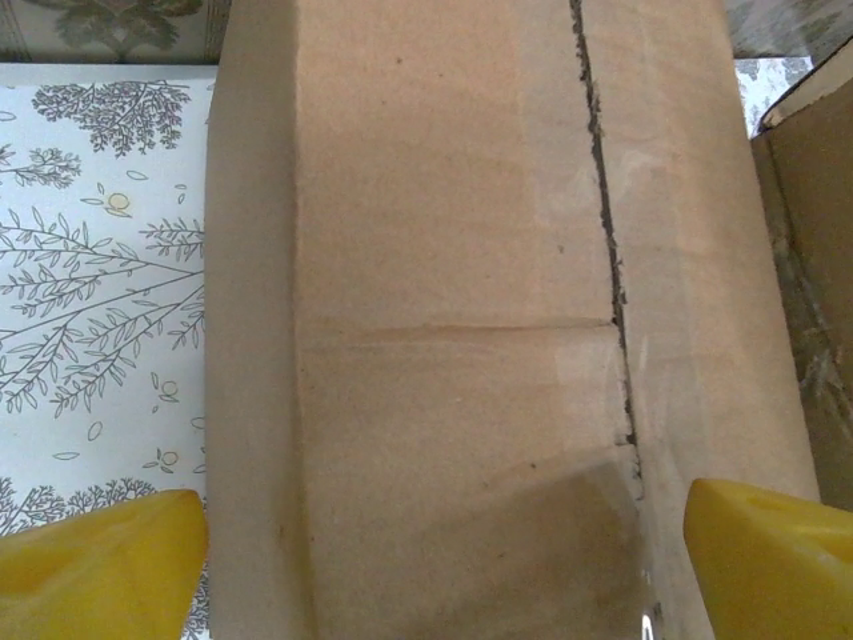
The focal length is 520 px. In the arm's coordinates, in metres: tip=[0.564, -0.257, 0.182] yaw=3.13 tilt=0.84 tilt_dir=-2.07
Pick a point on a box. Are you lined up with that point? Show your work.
Box: pixel (496, 320)
Going straight down, the gripper lands at: (441, 510)
Offset right in the picture ≈ 0.007 m
Offset up in the picture ≈ 0.034 m
Picture right, in the arm's axes = (cos(yaw), sin(yaw)) = (cos(3.13), sin(3.13)) = (-1.000, 0.012)
Picture up, in the arm's axes = (-sin(yaw), cos(yaw)) = (-0.012, -1.000)
Move = offset right × picture right + offset up × picture up = 0.007 × (-1.000, 0.012) + 0.034 × (-0.012, -1.000) = (-0.007, -0.034) m
Goal = tip + move = (0.564, -0.257) + (-0.007, -0.034) = (0.557, -0.291) m
Distance to move = √((-0.007)² + (-0.034)²) = 0.035 m
Lined up (within 0.02 m)? 0.035 ≥ 0.02, so no
